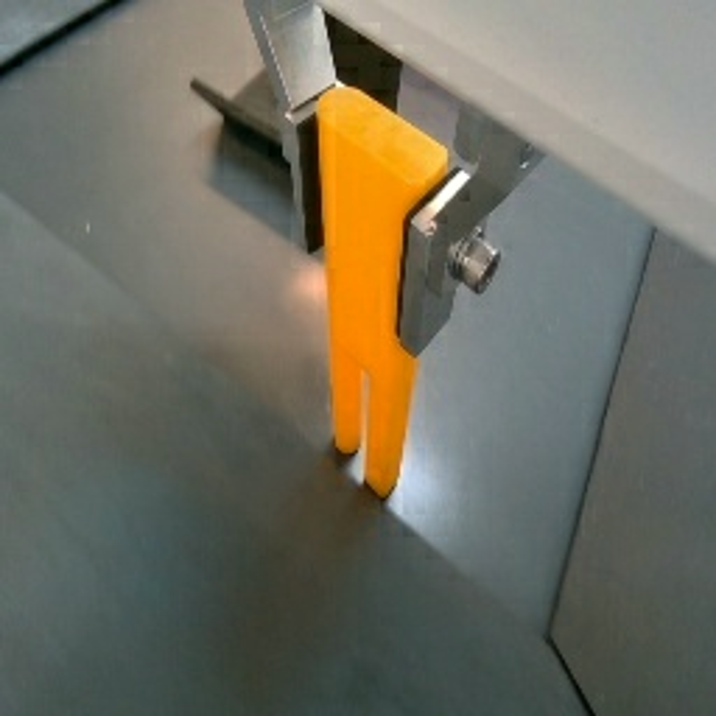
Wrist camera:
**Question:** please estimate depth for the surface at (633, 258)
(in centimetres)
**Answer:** 31.7cm from the camera.

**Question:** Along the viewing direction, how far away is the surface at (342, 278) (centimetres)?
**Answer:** Roughly 15.4cm from the viewpoint.

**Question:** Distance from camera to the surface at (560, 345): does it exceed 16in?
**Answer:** No.

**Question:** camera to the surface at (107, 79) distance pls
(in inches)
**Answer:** Its depth is about 14.5in.

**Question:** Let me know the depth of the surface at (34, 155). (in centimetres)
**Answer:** Depth: 32.5cm.

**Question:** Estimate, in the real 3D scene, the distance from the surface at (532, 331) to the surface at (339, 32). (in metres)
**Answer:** roughly 0.223m

